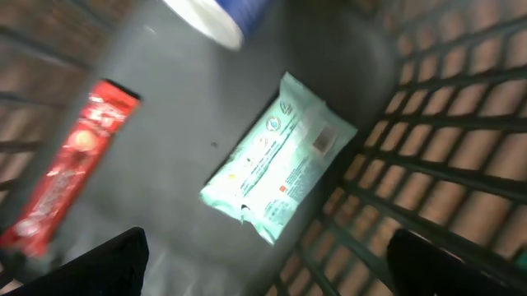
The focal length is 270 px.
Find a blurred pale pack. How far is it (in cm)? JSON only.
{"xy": [276, 160], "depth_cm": 23.8}
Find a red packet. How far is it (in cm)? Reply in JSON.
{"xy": [70, 168], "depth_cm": 22.7}
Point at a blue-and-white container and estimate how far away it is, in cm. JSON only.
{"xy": [218, 16], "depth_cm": 18.7}
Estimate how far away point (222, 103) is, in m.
0.25
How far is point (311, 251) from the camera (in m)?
0.24
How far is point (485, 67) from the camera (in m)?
0.18
